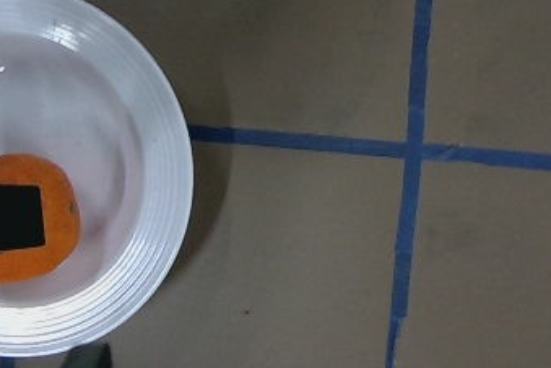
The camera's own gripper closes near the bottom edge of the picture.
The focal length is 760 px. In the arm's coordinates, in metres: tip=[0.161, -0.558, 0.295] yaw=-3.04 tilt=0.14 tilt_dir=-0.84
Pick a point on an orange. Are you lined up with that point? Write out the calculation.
Orange: pixel (7, 170)
Spot straight below the gripper: (346, 179)
Error right in the image ≈ -0.189 m
Error up in the image ≈ 0.013 m
Image right, in the arm's axes = (cos(yaw), sin(yaw)) = (cos(-3.04), sin(-3.04)) = (-0.995, -0.101)
Image up, in the arm's axes = (-sin(yaw), cos(yaw)) = (0.101, -0.995)
Move = error right × image right + error up × image up = -0.189 × (-0.995, -0.101) + 0.013 × (0.101, -0.995) = (0.189, 0.006) m
Target = tip + move = (0.161, -0.558) + (0.189, 0.006) = (0.350, -0.552) m
Length of the move = √(0.189² + 0.006²) = 0.189 m
Lined up (within 0.02 m)? 0.189 ≥ 0.02, so no
